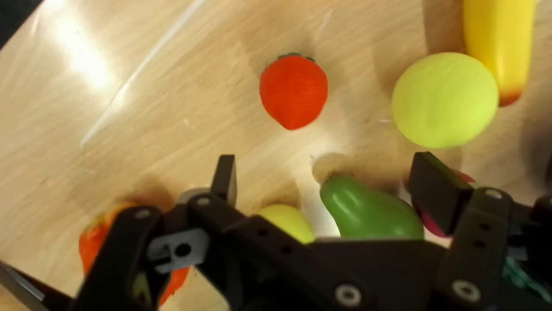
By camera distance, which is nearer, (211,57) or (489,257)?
(489,257)

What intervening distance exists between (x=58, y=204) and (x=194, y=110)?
0.149m

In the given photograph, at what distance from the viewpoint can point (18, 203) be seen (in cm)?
26.4

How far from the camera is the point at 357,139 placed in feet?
0.821

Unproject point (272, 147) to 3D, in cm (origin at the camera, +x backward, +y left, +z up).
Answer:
(-25.0, 0.4, 0.7)

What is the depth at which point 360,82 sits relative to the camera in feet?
0.742

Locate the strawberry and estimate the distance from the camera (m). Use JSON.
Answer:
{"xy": [294, 91], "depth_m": 0.186}

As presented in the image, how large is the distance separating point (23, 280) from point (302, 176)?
29.3 centimetres

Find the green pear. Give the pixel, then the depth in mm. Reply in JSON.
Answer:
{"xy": [371, 209], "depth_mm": 240}

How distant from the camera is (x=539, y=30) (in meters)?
0.215

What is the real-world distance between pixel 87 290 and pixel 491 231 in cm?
10.5

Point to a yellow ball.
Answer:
[285, 223]

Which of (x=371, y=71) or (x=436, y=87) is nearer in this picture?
(x=436, y=87)

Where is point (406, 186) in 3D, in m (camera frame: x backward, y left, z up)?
(-0.278, -0.113, -0.026)

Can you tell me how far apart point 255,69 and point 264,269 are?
163 millimetres

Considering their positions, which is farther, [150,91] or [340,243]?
[150,91]

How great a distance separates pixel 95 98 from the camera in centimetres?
22.1

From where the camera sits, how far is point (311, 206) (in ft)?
0.932

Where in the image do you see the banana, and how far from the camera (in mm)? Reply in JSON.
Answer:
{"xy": [500, 39], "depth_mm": 186}

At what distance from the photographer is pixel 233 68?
0.216m

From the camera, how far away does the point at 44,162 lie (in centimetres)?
24.5
